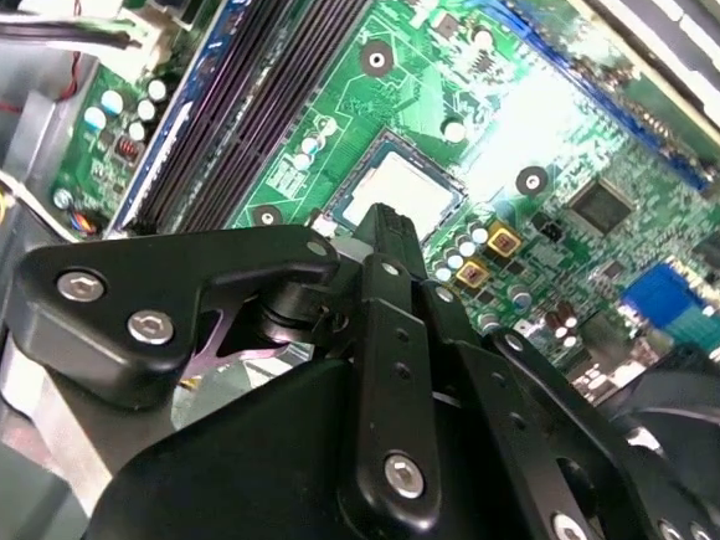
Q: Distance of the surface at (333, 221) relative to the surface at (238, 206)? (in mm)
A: 39 millimeters
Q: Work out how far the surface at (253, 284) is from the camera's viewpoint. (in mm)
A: 98 millimeters
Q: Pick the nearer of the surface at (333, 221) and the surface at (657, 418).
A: the surface at (657, 418)
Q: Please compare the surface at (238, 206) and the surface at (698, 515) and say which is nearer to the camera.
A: the surface at (698, 515)
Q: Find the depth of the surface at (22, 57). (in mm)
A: 184 millimeters
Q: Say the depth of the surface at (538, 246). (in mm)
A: 206 millimeters
